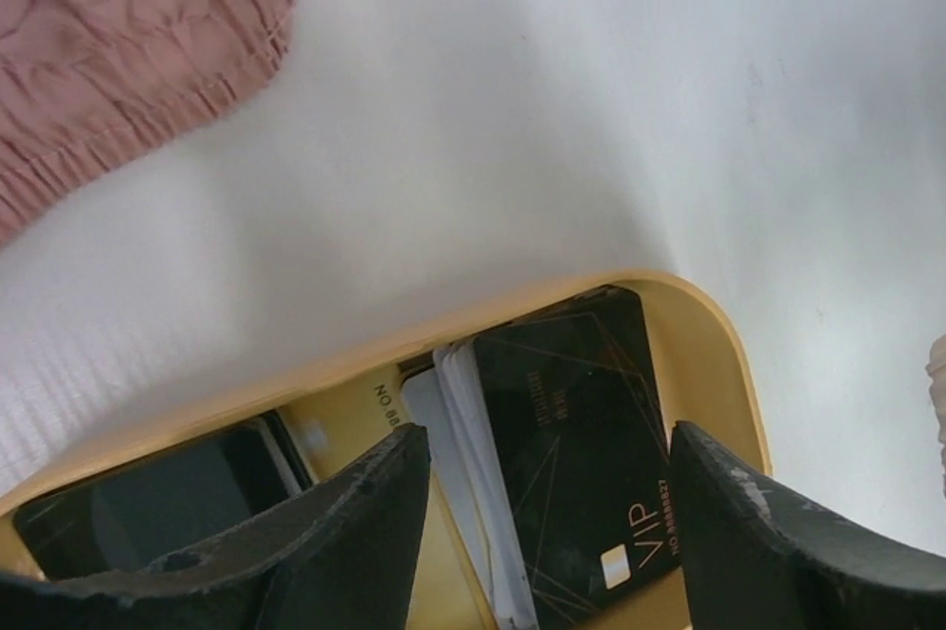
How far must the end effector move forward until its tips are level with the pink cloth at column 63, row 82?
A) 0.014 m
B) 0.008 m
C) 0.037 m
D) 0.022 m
C)
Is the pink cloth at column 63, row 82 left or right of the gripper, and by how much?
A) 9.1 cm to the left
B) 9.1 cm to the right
A)
